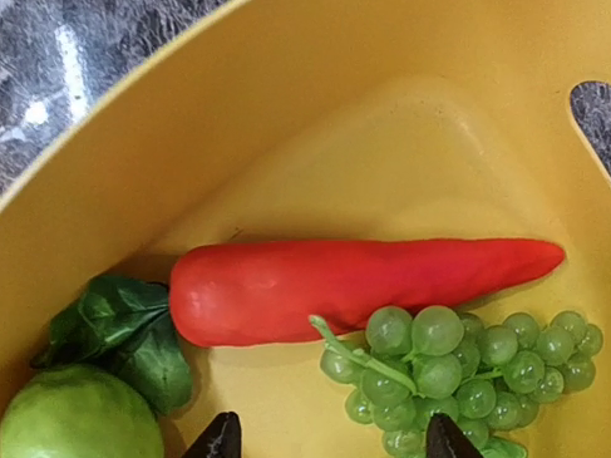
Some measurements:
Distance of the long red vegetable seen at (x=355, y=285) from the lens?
158 mm
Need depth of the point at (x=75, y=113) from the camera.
198 mm
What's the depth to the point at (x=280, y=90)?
129 mm
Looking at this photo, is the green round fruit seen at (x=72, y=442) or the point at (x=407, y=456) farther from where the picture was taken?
the point at (x=407, y=456)
